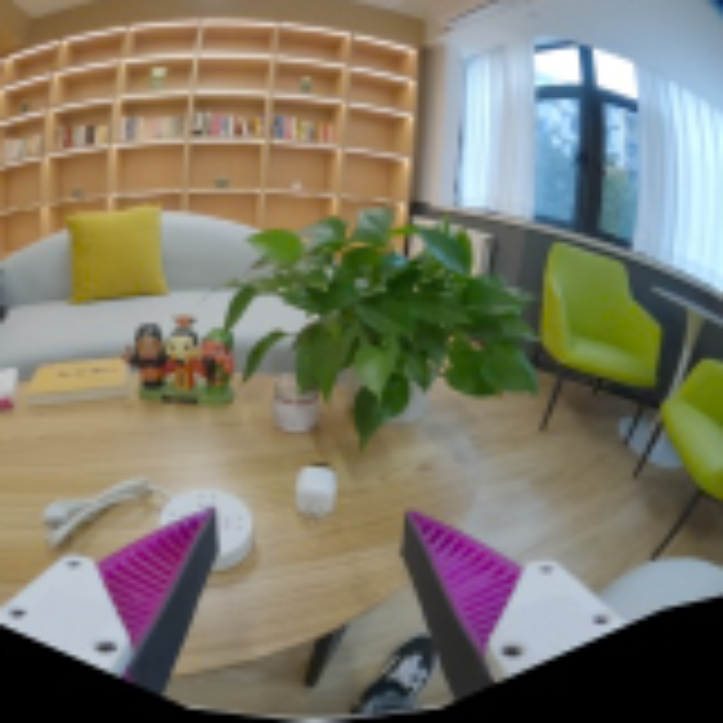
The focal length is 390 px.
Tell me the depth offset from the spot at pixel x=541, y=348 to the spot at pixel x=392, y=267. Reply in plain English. Close to -1.74m.
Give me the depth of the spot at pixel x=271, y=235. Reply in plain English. Depth: 0.48m.
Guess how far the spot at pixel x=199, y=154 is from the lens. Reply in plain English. Estimated at 2.41m.
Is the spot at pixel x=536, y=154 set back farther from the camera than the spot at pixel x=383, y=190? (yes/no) no
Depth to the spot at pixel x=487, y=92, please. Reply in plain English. Somewhere near 2.44m.
